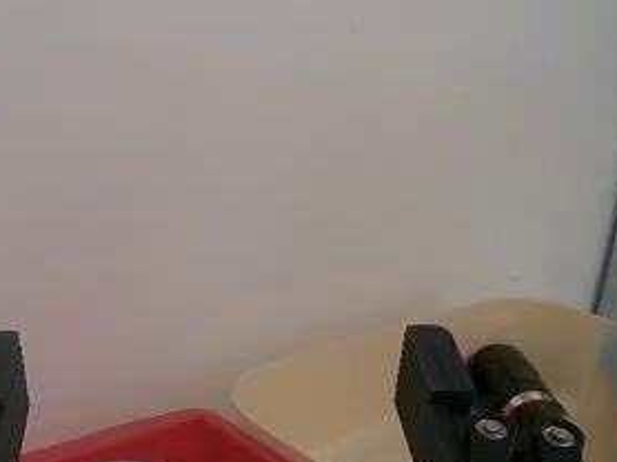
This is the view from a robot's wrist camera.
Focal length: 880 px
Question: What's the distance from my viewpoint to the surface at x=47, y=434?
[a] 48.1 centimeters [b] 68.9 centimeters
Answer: a

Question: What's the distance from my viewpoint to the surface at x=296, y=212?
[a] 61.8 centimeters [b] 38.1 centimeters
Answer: a

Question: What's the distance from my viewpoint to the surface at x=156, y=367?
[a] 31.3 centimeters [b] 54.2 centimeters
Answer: b

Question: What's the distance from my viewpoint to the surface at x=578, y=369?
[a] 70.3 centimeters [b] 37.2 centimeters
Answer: a

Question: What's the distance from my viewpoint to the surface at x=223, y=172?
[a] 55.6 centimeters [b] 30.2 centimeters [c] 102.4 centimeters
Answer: a

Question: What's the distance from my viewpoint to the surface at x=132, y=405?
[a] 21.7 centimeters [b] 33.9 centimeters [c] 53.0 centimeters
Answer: c

